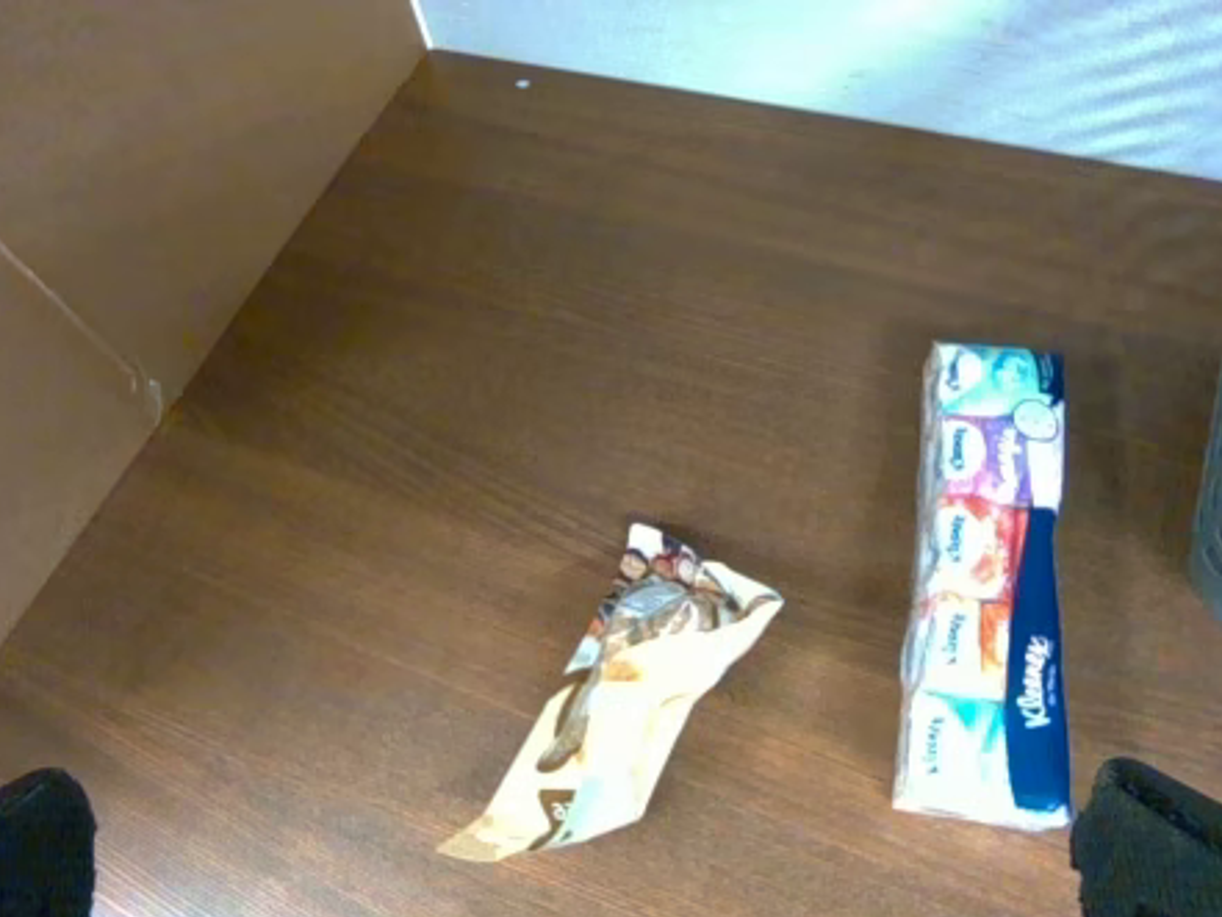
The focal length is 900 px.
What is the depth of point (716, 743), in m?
0.502
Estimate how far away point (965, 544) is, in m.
0.473
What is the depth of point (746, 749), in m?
0.499
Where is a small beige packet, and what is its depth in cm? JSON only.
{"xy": [685, 613], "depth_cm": 48.0}
